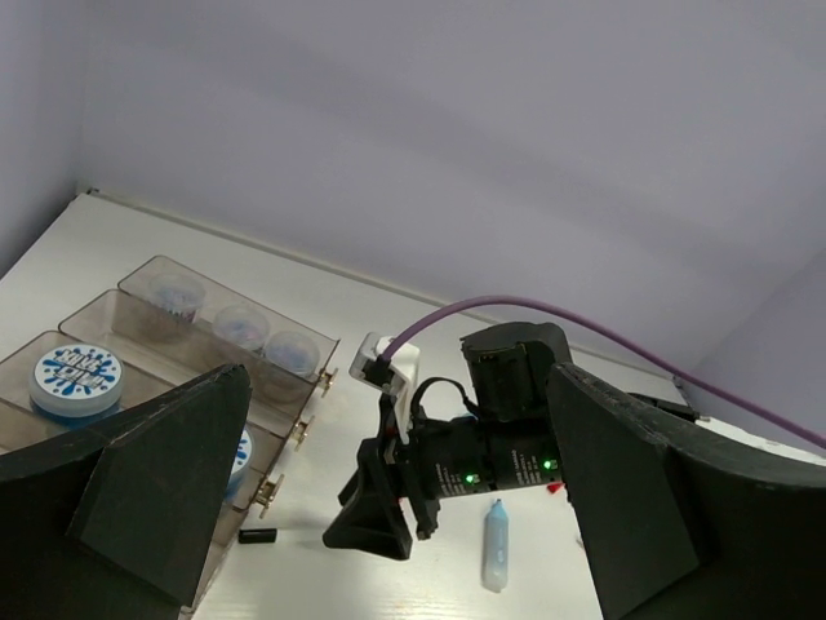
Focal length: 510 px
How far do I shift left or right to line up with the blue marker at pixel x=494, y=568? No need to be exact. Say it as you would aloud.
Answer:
right nine centimetres
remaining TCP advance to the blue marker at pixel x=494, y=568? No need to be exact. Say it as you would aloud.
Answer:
four centimetres
